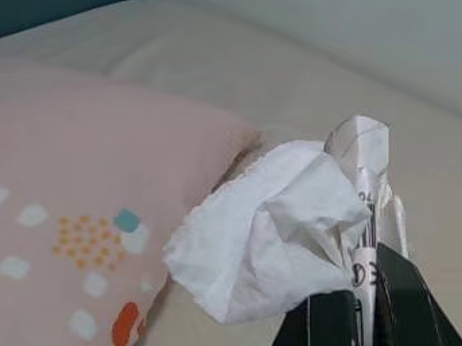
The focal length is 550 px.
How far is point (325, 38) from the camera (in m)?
0.959
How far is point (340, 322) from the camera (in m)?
0.079
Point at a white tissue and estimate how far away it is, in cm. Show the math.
Location: (270, 243)
Opposite edges: (196, 301), (354, 188)
Size in pixels = √((354 - 196)² + (301 - 188)²) = 194 px
True size ≈ 3.3 cm
Depth = focal length × true size / size in pixels = 550 × 3.3 / 194 = 9.4 cm
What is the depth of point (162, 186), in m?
0.513
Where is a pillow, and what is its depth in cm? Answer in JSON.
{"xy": [38, 185], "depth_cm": 44.7}
